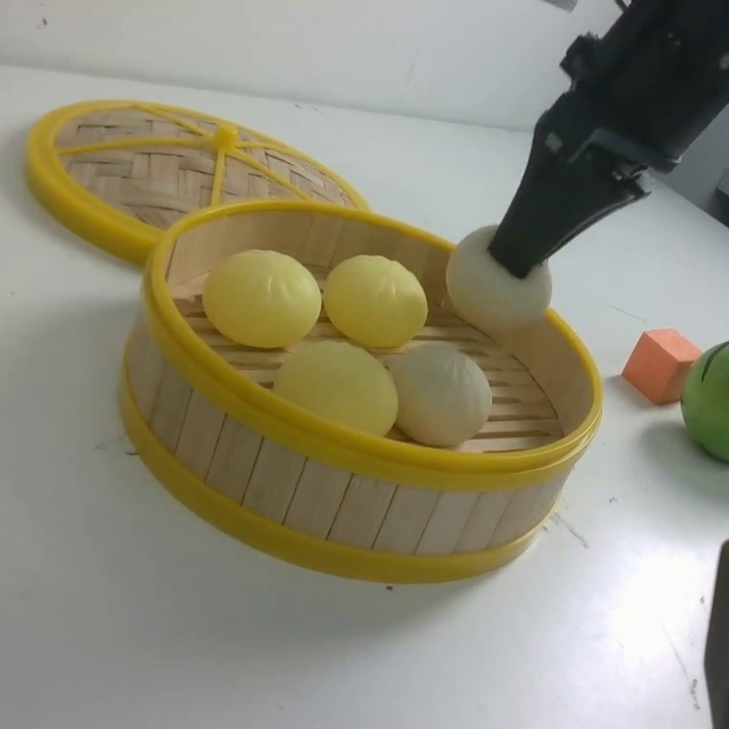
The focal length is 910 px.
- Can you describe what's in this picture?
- A black gripper holds a white toy bun at the edge of a round bamboo steamer with more buns inside, while a woven lid, an orange block and a round green object sit nearby on a white table.
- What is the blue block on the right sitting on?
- The block is orange, and it's on a white table.
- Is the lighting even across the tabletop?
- No, there is a bright glare on the table at the lower right.
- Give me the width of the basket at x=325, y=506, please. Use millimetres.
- about 199 millimetres
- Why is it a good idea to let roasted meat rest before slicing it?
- Resting helps the meat keep more of its juices when it is cut.
